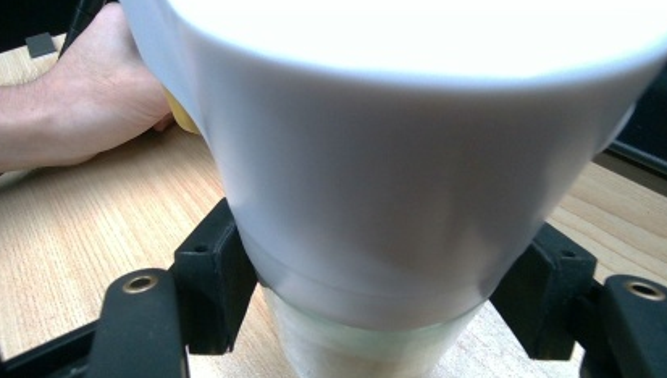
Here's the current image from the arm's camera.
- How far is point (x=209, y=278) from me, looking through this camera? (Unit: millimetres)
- 70 mm.
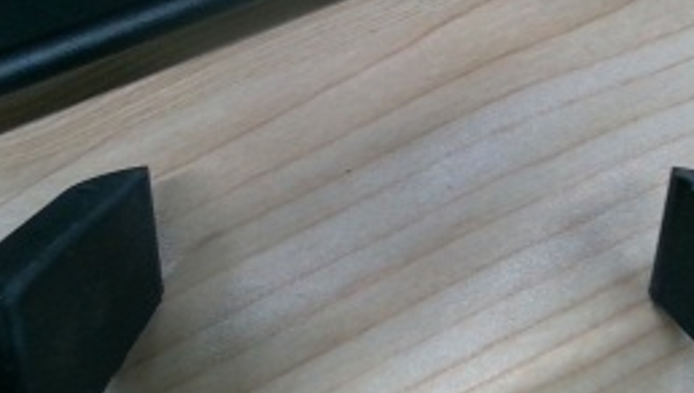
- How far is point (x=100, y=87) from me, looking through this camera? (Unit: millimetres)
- 122 mm.
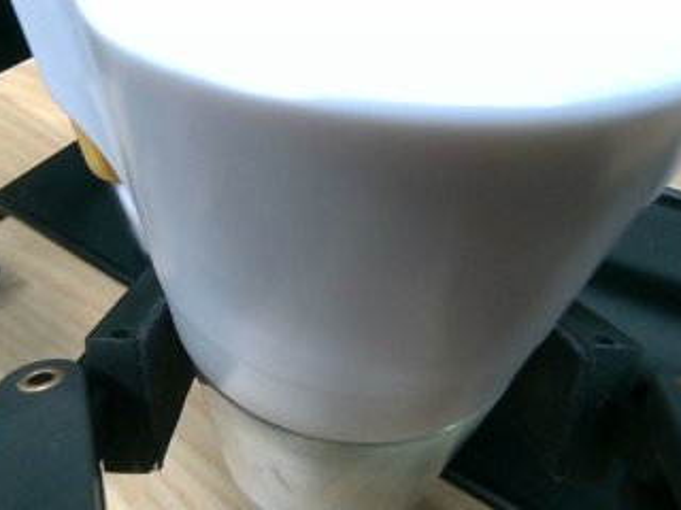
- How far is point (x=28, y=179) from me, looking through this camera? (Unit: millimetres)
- 268 mm.
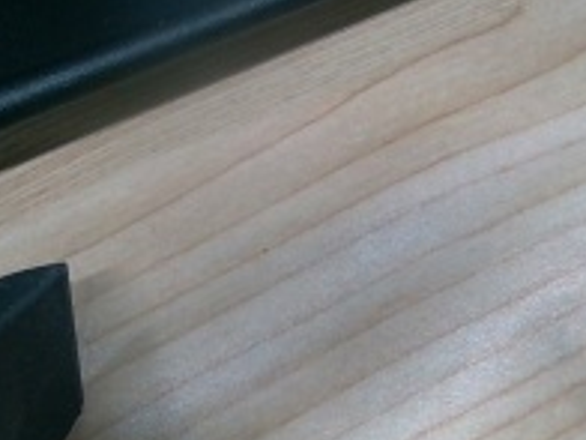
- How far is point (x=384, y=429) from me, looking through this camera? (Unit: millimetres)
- 102 mm.
